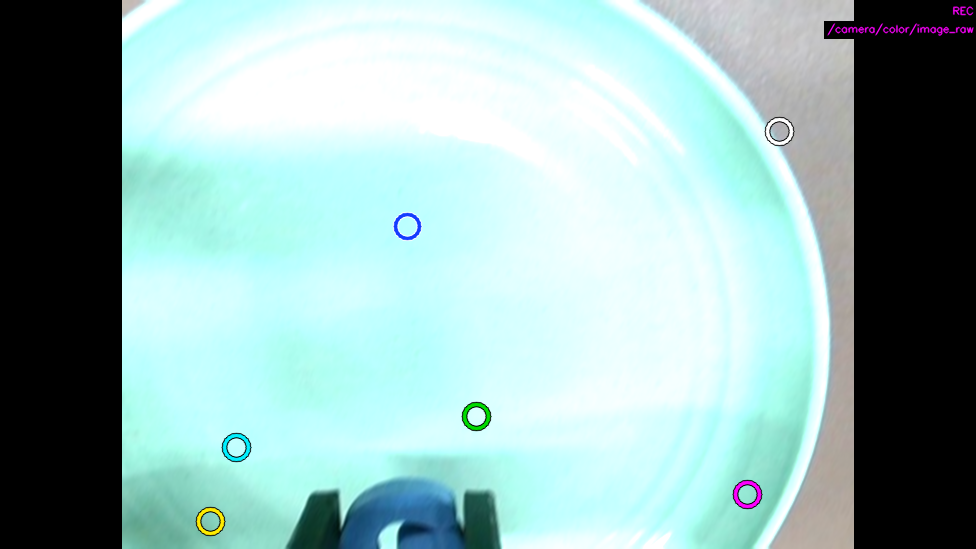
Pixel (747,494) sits 0.16 m from the camera.
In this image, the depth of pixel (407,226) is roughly 0.16 m.
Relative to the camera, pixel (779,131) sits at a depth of 0.16 m.
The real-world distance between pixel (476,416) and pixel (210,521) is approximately 0.08 m.
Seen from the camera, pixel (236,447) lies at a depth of 0.17 m.
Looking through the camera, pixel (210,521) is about 0.17 m away.
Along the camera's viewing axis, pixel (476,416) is 0.17 m out.
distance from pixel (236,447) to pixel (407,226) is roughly 0.08 m
